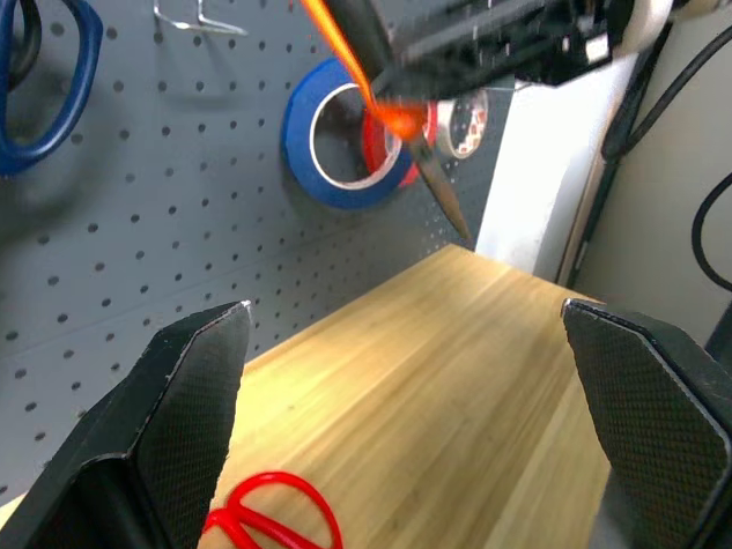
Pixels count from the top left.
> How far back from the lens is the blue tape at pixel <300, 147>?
Looking through the camera, the blue tape at pixel <300, 147> is about 33 centimeters away.
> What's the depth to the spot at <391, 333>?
The depth of the spot at <391, 333> is 48 centimeters.
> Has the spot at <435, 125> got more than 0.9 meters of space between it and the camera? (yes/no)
no
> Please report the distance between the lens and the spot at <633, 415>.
From where the picture was taken, the spot at <633, 415> is about 8 centimeters away.
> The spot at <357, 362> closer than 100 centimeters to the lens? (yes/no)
yes
